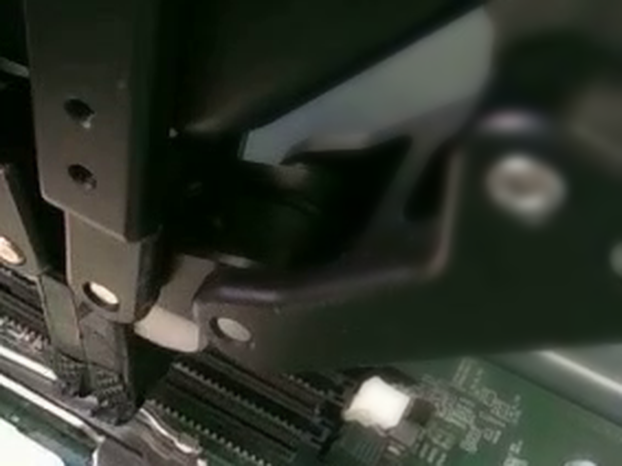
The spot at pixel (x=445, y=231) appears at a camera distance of 82 millimetres.
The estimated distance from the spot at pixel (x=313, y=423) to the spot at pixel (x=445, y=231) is 85 millimetres.
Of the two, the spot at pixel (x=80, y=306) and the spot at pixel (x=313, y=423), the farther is the spot at pixel (x=313, y=423).
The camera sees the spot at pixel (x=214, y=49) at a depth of 79 millimetres.
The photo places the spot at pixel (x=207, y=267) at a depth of 110 millimetres.
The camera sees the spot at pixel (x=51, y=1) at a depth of 70 millimetres.
